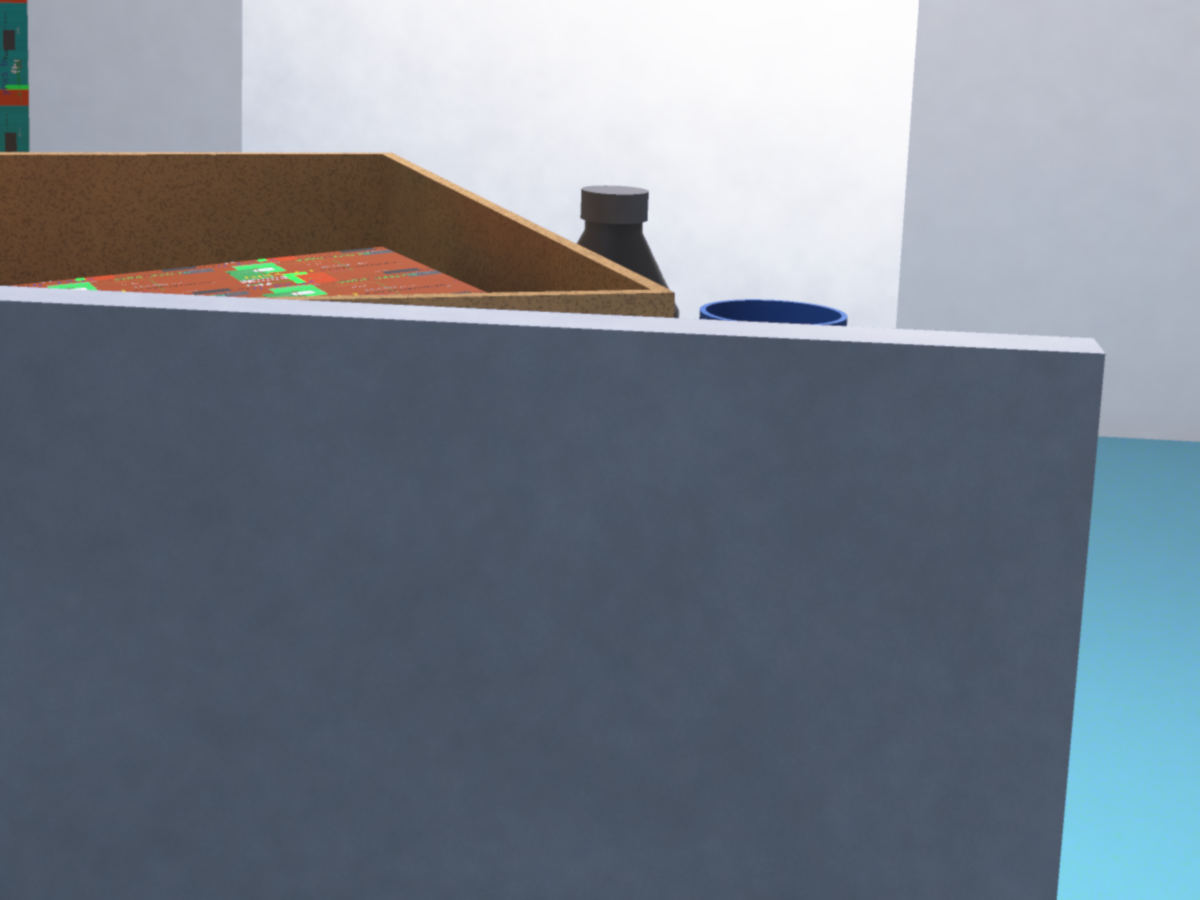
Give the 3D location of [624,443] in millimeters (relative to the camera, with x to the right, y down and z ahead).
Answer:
(6, -2, 613)

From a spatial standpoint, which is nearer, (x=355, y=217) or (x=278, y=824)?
(x=278, y=824)

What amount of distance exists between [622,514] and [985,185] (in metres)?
3.994

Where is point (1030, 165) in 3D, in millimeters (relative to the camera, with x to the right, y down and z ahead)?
(789, -521, 4502)

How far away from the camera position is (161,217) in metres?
1.185

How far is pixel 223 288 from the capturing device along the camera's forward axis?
0.992 metres

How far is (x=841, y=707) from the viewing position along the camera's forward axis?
626 millimetres

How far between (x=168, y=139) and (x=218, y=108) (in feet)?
0.372

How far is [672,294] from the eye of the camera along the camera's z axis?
85.4cm

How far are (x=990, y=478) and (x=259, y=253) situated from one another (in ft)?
2.160

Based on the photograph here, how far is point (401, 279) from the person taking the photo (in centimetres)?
98.6

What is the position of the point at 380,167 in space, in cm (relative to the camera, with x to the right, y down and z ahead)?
(-10.8, -14.0, 121.4)

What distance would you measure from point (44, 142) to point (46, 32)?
205 millimetres

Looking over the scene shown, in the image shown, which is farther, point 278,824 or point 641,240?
point 641,240

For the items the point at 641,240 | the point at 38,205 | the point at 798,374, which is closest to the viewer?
the point at 798,374

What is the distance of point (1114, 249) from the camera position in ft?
14.848

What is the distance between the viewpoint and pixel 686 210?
8.528 feet

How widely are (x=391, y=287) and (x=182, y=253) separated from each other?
25.9 cm

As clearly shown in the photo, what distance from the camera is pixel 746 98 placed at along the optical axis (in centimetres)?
256.9

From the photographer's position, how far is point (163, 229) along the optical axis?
46.72 inches

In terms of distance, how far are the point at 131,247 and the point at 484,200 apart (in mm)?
213

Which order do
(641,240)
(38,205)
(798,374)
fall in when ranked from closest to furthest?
(798,374) → (641,240) → (38,205)

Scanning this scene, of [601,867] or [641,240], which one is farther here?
[641,240]
